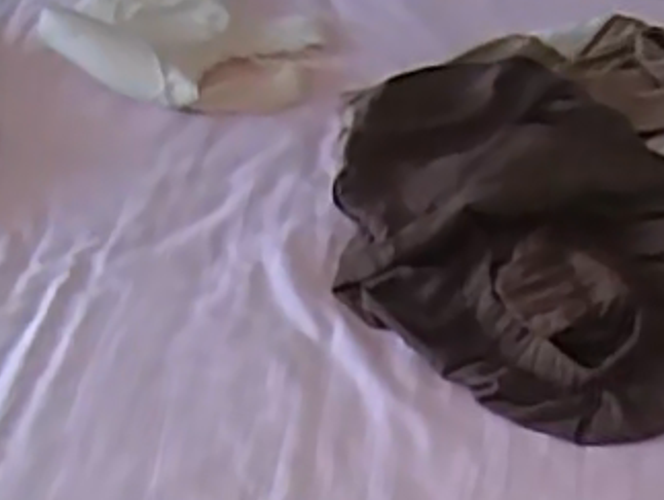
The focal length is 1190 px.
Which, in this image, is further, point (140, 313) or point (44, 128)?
point (44, 128)

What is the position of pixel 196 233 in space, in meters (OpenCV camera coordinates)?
(-0.113, -0.013, 0.993)

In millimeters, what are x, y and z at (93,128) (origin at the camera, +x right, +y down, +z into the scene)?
(-210, -106, 1062)

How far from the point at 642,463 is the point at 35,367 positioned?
46.1cm

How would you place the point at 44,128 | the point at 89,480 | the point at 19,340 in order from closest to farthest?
1. the point at 89,480
2. the point at 19,340
3. the point at 44,128

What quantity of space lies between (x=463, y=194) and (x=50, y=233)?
14.13 inches

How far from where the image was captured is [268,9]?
1158 millimetres

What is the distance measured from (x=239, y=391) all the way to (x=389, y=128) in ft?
0.82

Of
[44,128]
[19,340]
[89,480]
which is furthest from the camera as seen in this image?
[44,128]

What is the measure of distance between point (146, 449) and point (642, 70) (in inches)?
21.26

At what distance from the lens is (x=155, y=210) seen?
3.265 feet

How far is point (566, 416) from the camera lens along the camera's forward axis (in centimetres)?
87.4

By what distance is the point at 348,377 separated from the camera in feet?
2.97

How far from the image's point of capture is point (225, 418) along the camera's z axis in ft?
2.92

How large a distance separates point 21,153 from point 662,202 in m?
0.54

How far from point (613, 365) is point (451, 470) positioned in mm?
143

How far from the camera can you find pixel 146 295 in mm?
965

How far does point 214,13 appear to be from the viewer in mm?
1130

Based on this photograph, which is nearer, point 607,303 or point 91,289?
point 607,303

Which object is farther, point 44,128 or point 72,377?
point 44,128

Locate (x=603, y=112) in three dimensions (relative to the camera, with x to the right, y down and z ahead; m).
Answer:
(0.224, -0.113, 0.994)

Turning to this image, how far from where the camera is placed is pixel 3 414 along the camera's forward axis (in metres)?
0.88

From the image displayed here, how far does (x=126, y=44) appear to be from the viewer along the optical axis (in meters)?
1.04
